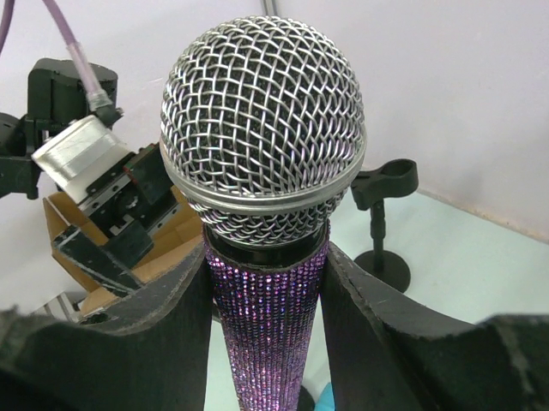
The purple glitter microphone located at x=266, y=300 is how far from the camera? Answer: 11.4 cm
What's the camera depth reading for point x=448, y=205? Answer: 79.0 cm
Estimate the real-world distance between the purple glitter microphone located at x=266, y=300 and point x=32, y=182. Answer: 30.4 cm
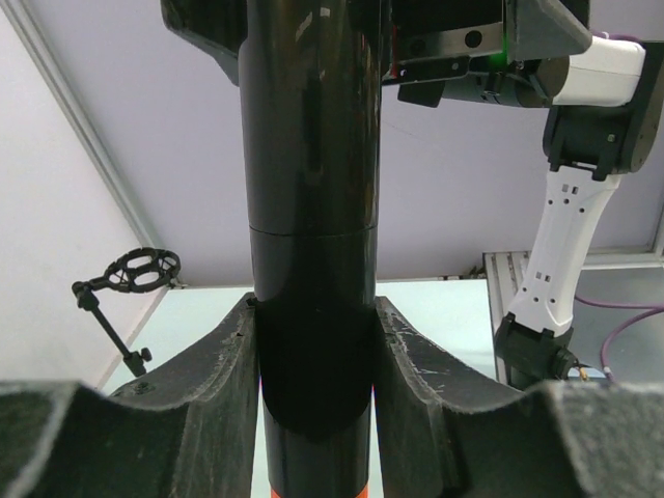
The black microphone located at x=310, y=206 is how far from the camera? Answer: 10.9 cm
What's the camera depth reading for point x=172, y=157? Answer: 88.5 cm
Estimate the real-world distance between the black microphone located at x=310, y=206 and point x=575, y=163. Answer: 46.1 cm
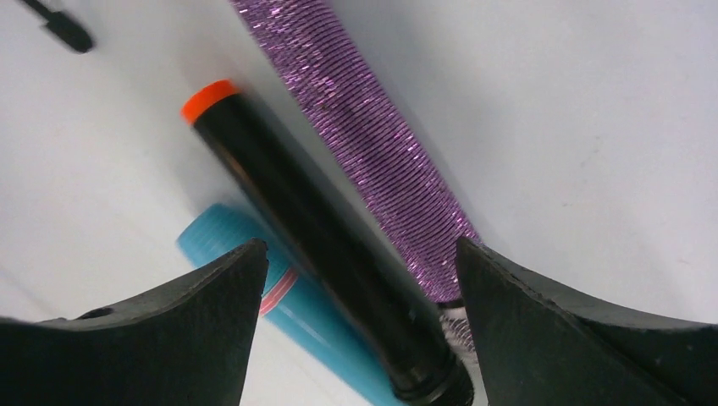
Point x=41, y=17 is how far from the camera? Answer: 20.5 cm
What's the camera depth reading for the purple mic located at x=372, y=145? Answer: 16.7 cm
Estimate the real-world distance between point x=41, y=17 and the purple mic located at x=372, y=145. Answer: 20.6 cm
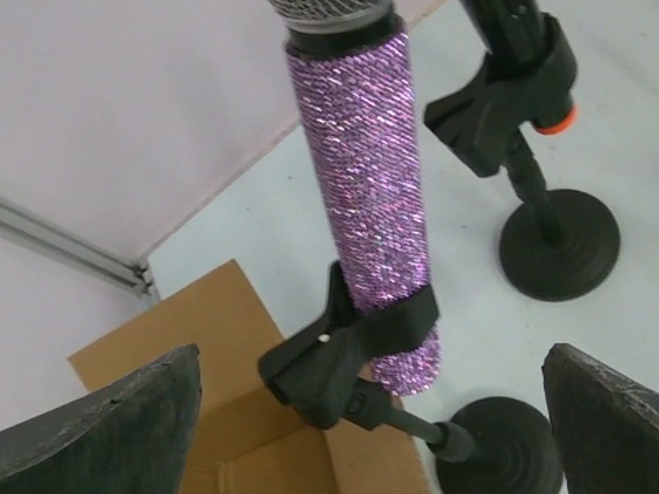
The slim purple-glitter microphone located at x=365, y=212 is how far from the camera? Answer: 22.5 cm
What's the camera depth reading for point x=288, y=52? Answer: 19.6 cm
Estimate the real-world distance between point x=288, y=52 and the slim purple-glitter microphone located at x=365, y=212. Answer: 6.3 cm
